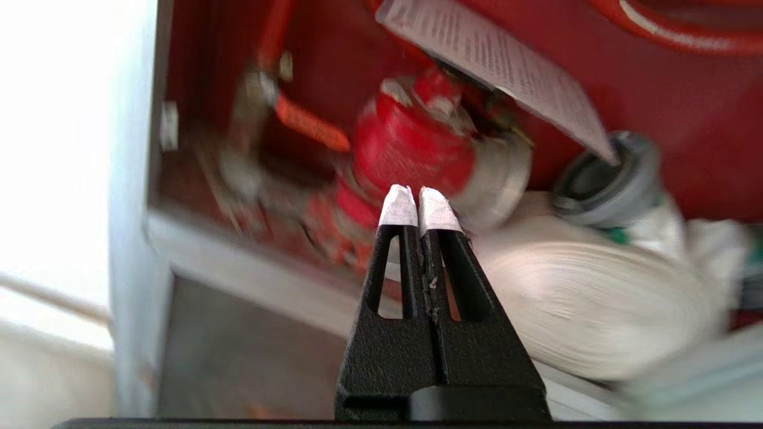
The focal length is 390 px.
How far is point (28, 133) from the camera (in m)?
0.626
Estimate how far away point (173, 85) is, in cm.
31.5
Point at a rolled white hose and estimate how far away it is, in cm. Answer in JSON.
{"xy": [596, 298], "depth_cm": 42.2}
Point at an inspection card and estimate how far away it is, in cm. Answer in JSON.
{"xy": [495, 65], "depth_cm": 27.8}
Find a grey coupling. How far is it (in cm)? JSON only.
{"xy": [608, 179], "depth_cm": 37.1}
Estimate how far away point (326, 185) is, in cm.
47.1
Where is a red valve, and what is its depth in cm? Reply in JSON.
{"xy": [416, 143], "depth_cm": 33.5}
